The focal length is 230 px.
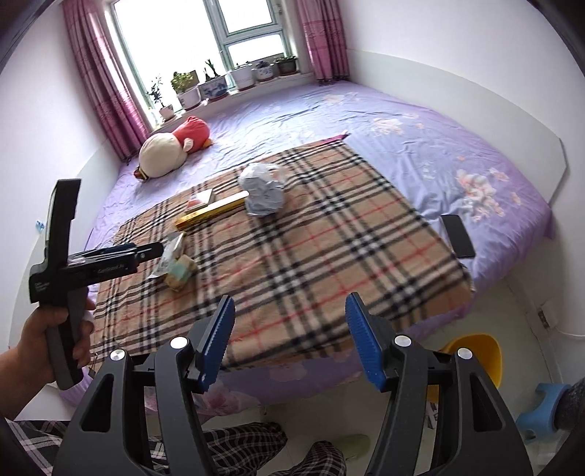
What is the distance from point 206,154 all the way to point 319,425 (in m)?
1.45

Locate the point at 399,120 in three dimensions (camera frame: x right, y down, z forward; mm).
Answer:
(575, -648, 981)

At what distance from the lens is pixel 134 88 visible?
117.2cm

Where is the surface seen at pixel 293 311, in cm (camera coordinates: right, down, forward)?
(0.1, 7.2, 22.7)

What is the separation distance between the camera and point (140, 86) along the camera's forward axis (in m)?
1.25

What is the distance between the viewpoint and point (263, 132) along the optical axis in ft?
3.89

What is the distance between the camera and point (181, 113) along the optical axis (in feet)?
5.03

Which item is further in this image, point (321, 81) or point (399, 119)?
point (321, 81)

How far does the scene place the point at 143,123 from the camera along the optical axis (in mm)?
1402

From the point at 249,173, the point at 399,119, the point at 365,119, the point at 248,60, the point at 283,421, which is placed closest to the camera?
the point at 249,173

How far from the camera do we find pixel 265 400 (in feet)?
1.39

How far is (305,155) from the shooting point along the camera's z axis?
430mm

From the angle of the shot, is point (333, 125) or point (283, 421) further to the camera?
point (333, 125)

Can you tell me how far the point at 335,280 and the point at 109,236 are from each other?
111.5 cm

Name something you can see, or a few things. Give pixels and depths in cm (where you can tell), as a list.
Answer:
- purple floral sheet (421, 147): 79.9 cm
- yellow stool (475, 352)
- dark phone (457, 236): 50.3 cm
- plush toy (172, 147): 107.6 cm
- blue stool (541, 406)

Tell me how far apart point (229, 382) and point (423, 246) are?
441 mm

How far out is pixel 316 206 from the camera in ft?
1.05

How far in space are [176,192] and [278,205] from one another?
0.87 m
